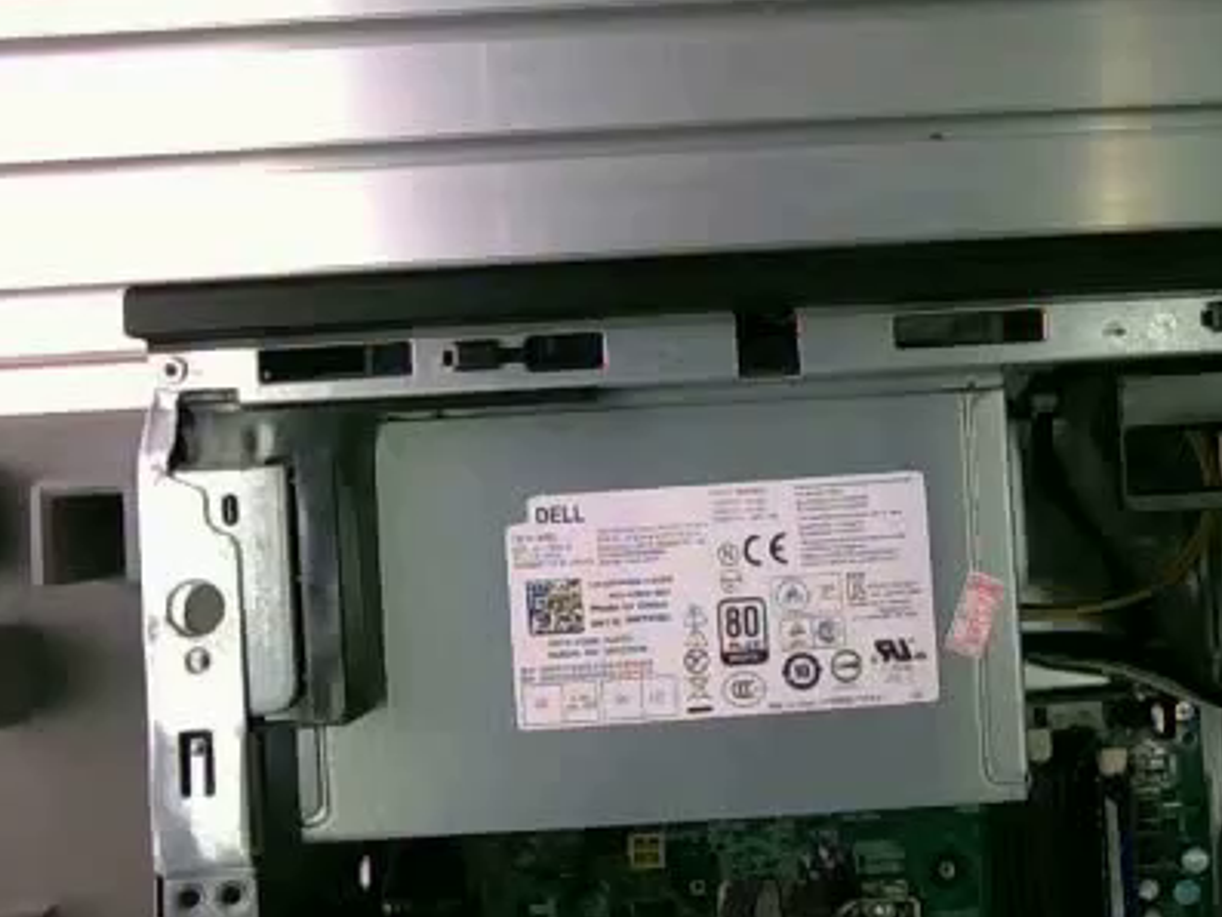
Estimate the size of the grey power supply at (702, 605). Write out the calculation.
Real span ~ 11.0 cm
Endpoints: (387, 622), (987, 591)
Apparent span = sqrt((987 - 387)**2 + (622 - 591)**2) = 601 px
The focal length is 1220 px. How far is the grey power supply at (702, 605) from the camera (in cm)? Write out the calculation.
Distance from the camera = focal length * real span / apparent span = 1220 * 11.0 / 601 = 22.3 cm
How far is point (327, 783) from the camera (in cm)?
22.0
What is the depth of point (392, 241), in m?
0.379
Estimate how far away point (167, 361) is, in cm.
21.1
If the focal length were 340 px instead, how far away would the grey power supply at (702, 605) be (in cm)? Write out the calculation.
Distance from the camera = focal length * real span / apparent span = 340 * 11.0 / 601 = 6.2 cm
